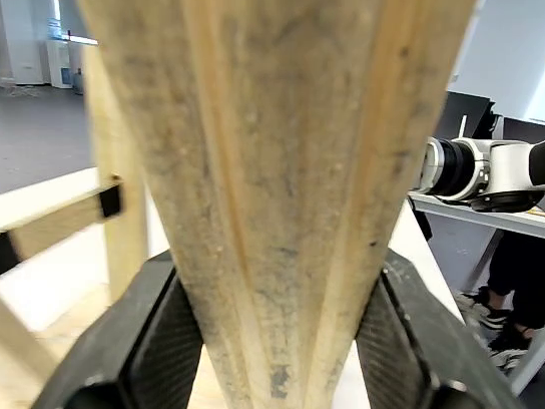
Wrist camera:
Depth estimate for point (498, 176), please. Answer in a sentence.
It's 32.9 centimeters away.
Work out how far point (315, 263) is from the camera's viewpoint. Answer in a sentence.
I'd say 6.0 centimeters.
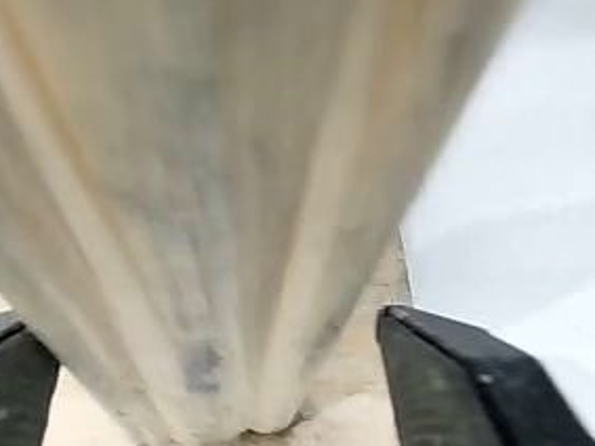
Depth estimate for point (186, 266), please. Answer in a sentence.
It's 6.2 centimeters away.
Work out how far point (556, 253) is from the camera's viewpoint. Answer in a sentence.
I'd say 18.4 centimeters.
